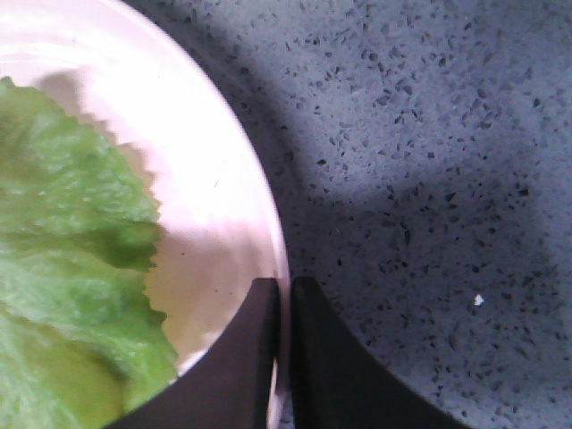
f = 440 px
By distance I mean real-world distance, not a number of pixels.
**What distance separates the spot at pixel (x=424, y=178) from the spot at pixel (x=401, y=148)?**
1.1 centimeters

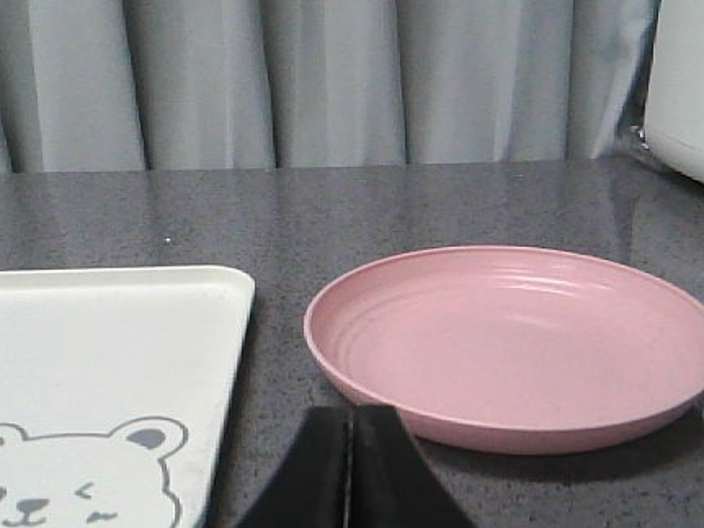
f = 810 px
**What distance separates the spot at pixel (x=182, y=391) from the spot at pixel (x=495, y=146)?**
49.5 centimeters

